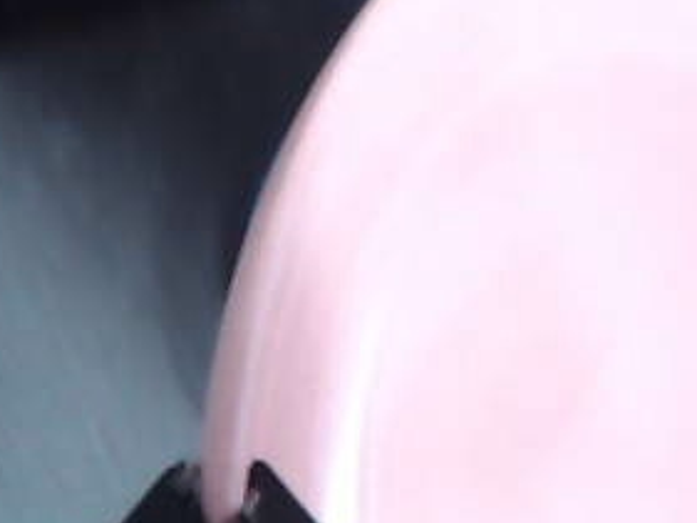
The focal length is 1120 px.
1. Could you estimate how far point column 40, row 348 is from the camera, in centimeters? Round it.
~41 cm
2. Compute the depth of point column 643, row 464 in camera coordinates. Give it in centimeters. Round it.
~20 cm
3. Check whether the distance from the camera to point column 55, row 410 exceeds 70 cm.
No
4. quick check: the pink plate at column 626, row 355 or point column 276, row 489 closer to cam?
Point column 276, row 489
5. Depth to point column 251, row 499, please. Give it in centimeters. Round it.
~11 cm
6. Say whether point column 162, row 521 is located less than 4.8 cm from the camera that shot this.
No
